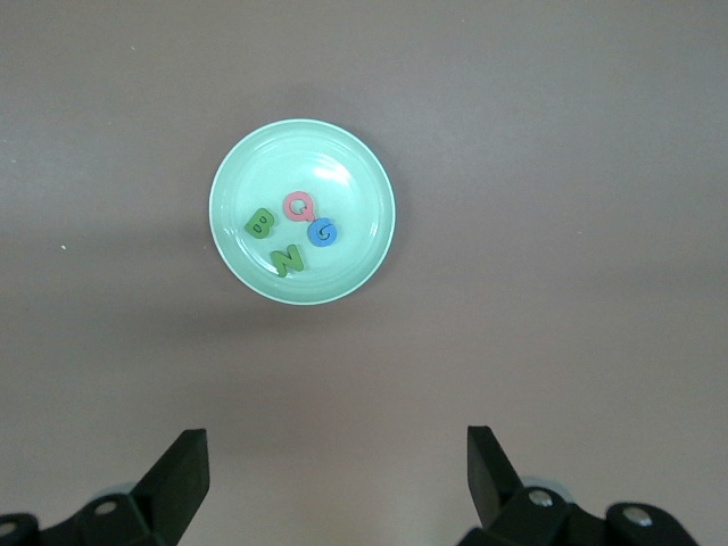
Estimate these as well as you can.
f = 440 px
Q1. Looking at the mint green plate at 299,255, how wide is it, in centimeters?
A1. Approximately 19.8 cm

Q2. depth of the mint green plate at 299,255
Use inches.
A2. Approximately 19.7 in

